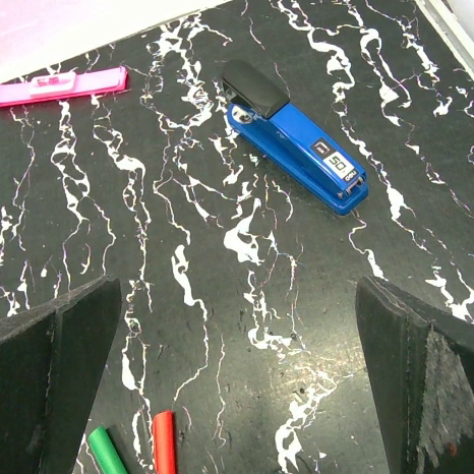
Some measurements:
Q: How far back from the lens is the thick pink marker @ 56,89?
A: 41.6 cm from the camera.
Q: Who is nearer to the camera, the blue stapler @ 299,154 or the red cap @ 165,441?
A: The red cap is nearer the lens.
